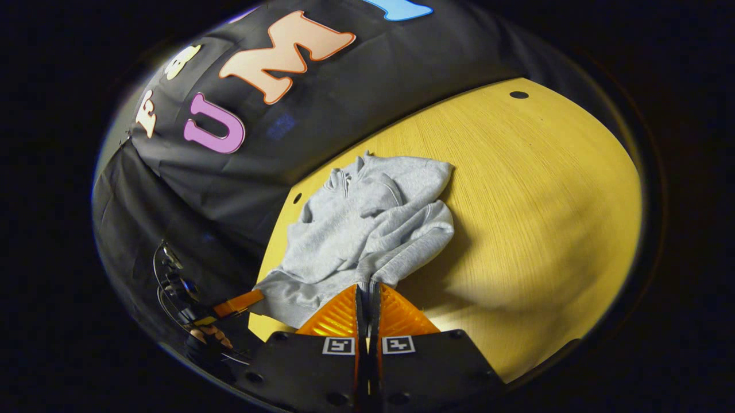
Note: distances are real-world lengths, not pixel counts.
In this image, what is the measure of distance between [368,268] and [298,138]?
590 millimetres

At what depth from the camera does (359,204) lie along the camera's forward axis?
333 millimetres

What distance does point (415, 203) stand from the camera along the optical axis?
25.4 centimetres

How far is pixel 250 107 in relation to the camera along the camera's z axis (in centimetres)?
41.7

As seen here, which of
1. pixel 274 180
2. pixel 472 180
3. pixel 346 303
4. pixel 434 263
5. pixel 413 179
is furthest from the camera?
pixel 274 180

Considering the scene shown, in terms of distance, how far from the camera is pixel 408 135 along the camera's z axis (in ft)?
1.492

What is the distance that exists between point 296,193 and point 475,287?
2.386ft

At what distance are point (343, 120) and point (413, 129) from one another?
0.718 feet

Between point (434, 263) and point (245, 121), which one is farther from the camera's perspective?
point (245, 121)

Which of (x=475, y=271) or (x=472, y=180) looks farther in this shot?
(x=472, y=180)

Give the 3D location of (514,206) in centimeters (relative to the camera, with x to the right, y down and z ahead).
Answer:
(19.5, -0.7, 18.7)

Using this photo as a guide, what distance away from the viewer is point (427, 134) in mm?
405

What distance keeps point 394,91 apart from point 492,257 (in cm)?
50.7

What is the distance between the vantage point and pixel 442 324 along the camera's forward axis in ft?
0.542

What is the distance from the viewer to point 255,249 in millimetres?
999

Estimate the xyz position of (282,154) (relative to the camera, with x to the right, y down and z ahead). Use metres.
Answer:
(-0.326, -0.245, 0.617)

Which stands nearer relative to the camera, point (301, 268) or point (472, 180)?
point (472, 180)

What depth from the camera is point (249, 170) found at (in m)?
0.651

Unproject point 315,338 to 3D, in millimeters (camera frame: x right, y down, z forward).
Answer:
(-24, 66, 62)

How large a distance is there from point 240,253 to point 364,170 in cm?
99.1

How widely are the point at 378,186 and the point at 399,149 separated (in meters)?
0.185

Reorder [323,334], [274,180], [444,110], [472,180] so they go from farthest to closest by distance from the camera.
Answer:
[274,180] → [444,110] → [472,180] → [323,334]

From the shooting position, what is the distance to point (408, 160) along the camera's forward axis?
1.138 feet
